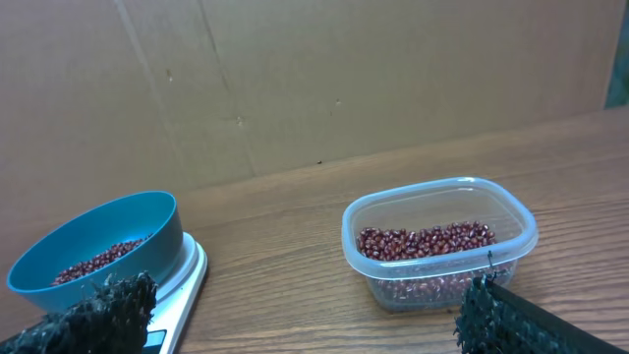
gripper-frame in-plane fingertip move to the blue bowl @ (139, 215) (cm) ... left 23; down 15
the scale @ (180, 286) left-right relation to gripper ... left
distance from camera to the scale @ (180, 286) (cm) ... 36
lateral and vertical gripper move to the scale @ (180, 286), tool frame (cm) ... left 15; down 19
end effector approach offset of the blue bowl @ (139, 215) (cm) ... 29
